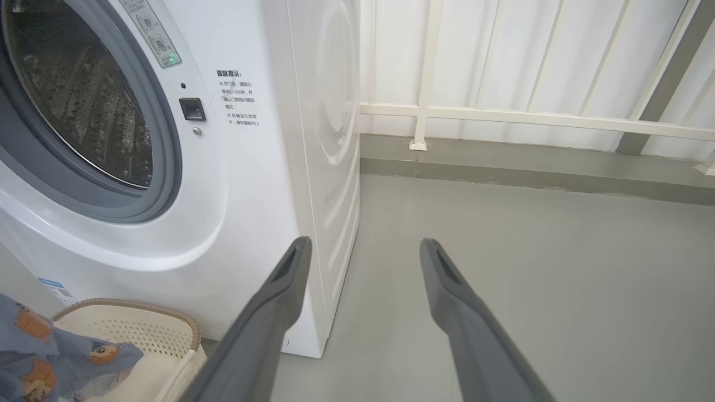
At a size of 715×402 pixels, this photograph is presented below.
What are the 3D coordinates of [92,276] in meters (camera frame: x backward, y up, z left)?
(-0.452, -0.134, 0.455)

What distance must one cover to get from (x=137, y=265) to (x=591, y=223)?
43.61 inches

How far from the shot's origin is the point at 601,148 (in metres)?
1.065

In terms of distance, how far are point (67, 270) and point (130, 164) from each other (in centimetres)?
21.4

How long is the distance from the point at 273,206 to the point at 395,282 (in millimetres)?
437

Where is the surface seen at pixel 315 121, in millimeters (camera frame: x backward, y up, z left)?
(-332, 94, 49)

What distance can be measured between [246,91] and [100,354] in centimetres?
50.0

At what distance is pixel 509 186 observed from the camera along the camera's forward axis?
37.90 inches

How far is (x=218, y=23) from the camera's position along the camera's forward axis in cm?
20.2

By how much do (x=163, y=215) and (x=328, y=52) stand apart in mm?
309

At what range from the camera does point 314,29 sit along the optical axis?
293 millimetres

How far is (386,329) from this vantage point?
0.548 m

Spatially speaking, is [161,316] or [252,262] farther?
[161,316]

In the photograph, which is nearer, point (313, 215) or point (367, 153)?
point (313, 215)

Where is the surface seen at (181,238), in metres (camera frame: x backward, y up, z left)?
(-0.377, -0.055, 0.243)

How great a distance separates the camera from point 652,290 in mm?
597

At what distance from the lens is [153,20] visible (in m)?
0.224

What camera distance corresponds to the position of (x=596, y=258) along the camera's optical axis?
682 millimetres

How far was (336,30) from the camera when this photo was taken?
0.377m

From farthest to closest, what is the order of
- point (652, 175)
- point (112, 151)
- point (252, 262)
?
point (652, 175)
point (112, 151)
point (252, 262)

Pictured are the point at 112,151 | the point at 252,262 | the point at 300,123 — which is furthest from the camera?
the point at 112,151

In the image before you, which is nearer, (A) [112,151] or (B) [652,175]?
(A) [112,151]

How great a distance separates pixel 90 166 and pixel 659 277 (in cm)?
122.2
